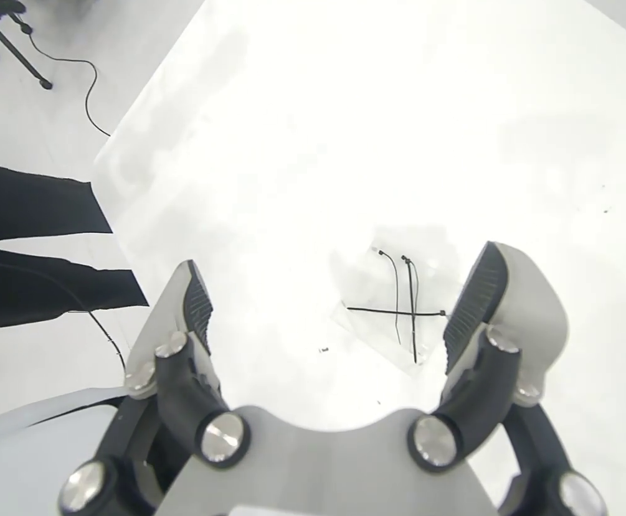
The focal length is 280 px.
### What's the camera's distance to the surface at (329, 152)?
0.307 m

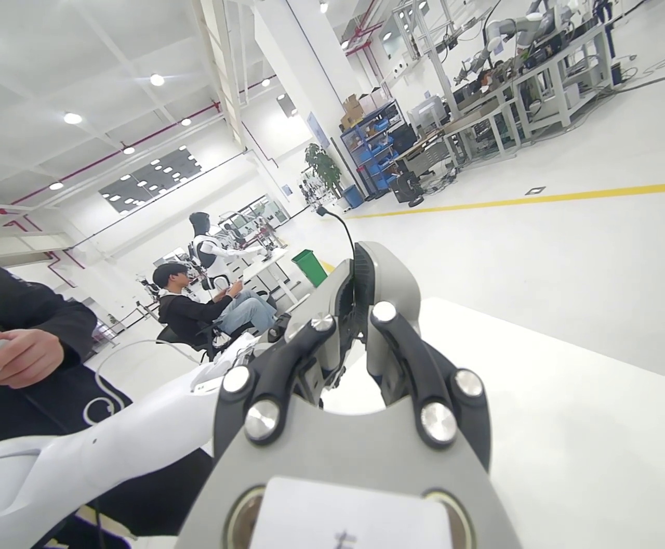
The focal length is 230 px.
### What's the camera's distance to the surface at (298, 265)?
2.698 m

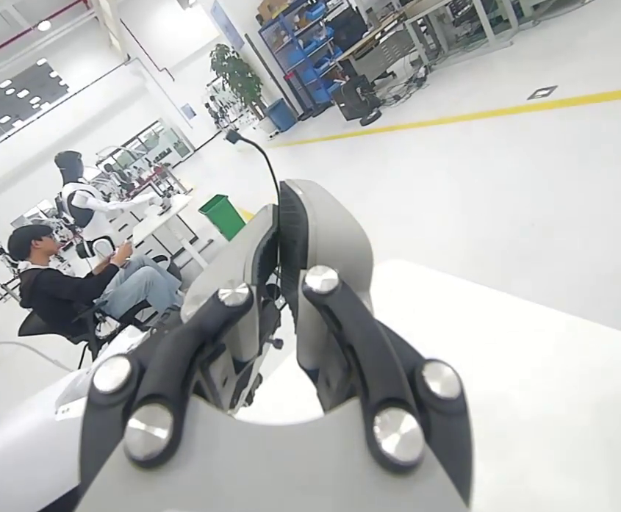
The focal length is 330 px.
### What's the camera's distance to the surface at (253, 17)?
3.877 m

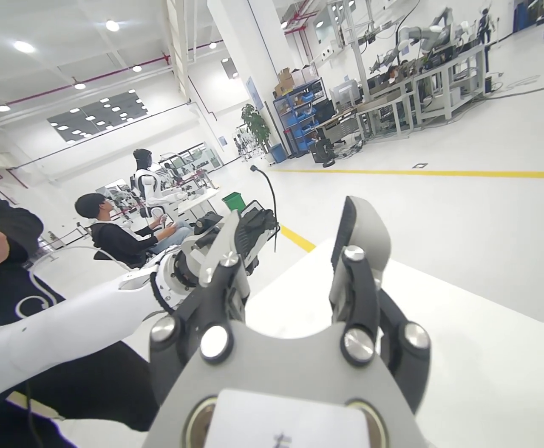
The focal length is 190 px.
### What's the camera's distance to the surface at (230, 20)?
3.692 m

